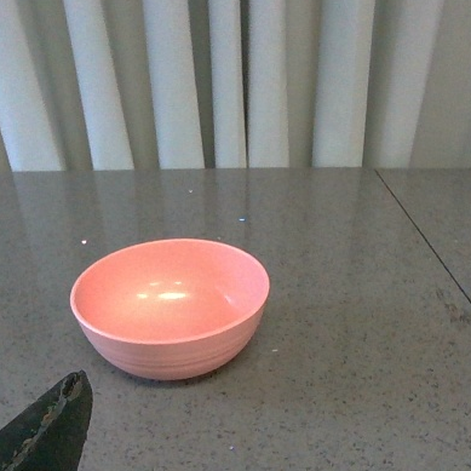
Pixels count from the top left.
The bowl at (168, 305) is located 301 millimetres from the end effector's fingertips.
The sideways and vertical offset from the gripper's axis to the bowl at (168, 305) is 60 millimetres to the left and 151 millimetres down.
